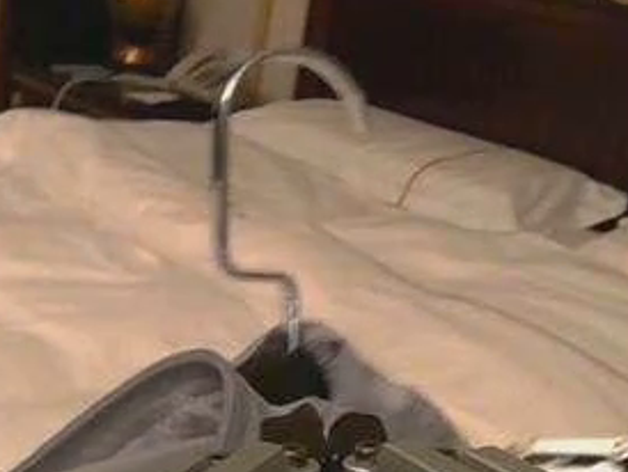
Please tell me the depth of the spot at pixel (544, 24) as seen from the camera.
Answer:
1.96 m.
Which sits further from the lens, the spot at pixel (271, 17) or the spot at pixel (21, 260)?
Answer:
The spot at pixel (271, 17).
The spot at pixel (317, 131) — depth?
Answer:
1.96 m.
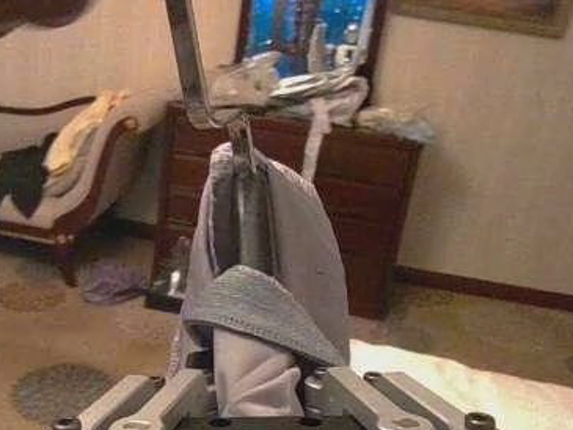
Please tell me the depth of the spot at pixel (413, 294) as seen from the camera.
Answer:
3.51 m.
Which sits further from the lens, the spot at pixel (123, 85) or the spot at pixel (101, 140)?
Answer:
The spot at pixel (123, 85).
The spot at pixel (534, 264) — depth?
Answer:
3.55 m.
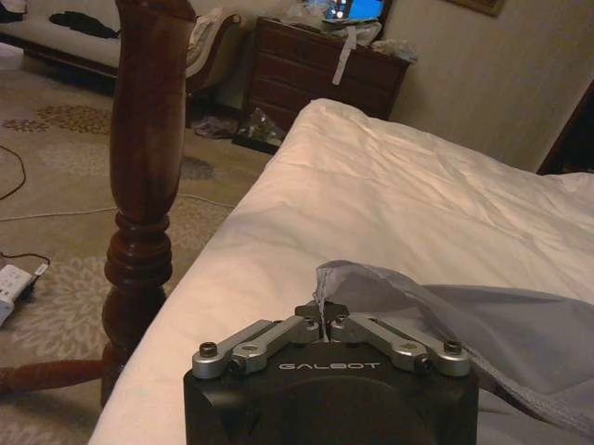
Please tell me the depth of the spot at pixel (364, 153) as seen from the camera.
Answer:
0.93 m.
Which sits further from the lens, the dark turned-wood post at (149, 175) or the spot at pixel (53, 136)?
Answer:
The spot at pixel (53, 136).
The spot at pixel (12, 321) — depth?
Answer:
0.96 m.
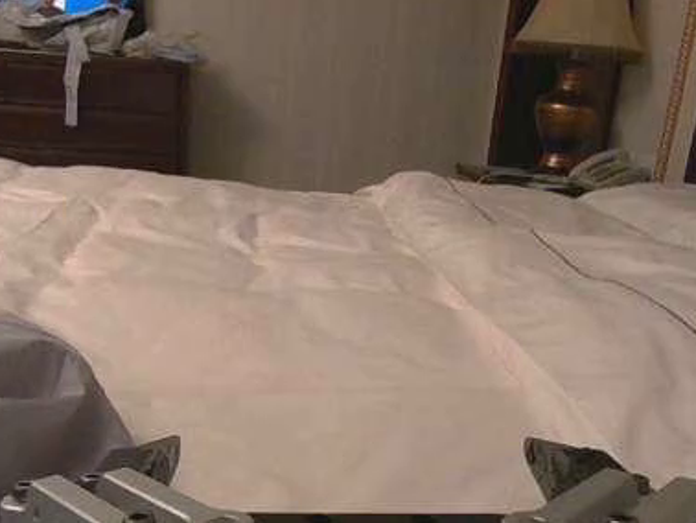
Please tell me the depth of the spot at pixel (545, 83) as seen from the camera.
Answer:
3.64 m.
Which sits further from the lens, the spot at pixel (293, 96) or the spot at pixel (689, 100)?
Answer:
The spot at pixel (293, 96).
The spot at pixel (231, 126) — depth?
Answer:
3.74 m.
